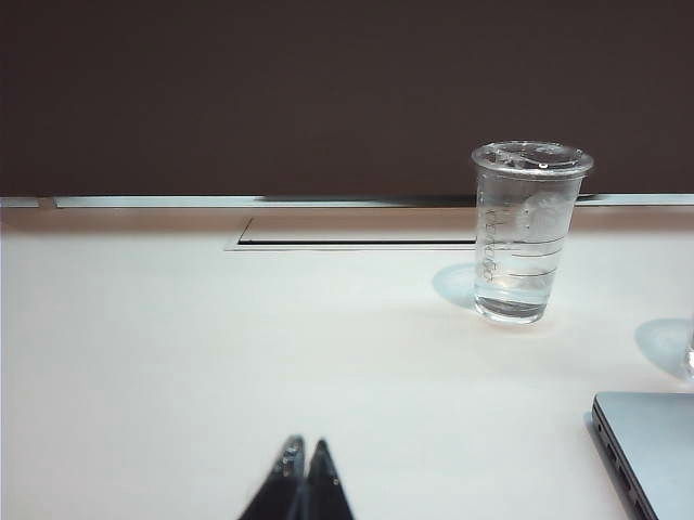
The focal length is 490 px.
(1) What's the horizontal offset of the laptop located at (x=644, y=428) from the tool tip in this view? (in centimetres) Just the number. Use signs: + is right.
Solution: 18.4
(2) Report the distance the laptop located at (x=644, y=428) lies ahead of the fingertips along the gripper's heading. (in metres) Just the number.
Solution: 0.152
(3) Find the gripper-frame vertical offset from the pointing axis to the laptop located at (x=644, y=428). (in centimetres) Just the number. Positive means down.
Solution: 15.7
